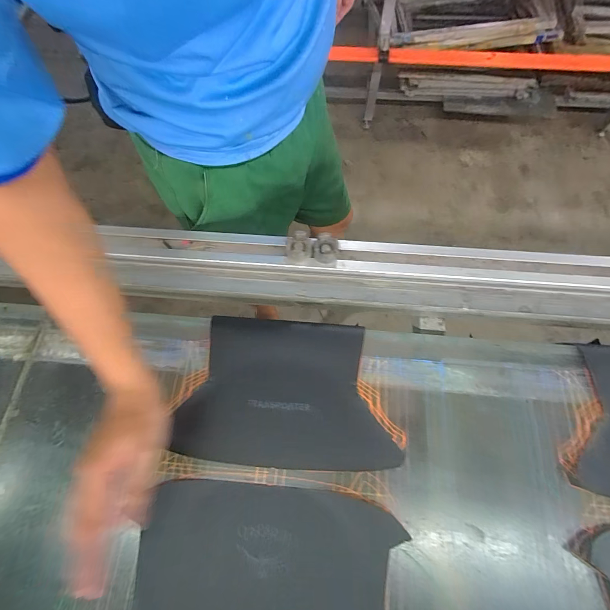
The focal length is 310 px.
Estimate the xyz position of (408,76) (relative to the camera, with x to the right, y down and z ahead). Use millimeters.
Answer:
(448, -986, 1332)

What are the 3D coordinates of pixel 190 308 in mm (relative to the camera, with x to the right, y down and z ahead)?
(-439, 14, 1181)

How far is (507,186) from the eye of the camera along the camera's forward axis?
141.2cm

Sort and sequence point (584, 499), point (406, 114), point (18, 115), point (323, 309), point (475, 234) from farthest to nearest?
1. point (406, 114)
2. point (475, 234)
3. point (323, 309)
4. point (584, 499)
5. point (18, 115)

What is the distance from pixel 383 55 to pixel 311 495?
55.30 inches

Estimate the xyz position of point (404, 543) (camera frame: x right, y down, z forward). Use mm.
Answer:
(111, 267, 346)

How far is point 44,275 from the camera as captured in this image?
284 millimetres

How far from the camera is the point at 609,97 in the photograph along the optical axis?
1385 millimetres

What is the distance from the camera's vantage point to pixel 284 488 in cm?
37.1

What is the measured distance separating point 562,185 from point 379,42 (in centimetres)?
105.4

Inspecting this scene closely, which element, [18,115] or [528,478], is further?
[528,478]

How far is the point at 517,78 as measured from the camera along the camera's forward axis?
4.199 feet

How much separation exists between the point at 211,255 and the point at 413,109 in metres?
1.578

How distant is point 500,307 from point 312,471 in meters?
0.345

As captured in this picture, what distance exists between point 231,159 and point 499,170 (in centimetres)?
150.9

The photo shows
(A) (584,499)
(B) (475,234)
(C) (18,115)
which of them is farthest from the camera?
(B) (475,234)

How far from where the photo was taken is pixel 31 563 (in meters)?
0.350

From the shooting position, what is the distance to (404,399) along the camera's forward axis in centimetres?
40.7

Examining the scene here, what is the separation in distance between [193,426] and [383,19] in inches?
56.19

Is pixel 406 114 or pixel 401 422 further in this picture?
pixel 406 114

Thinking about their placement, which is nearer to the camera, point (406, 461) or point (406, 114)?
point (406, 461)

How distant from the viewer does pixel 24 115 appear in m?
0.221

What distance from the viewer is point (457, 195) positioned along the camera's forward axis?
1450 mm
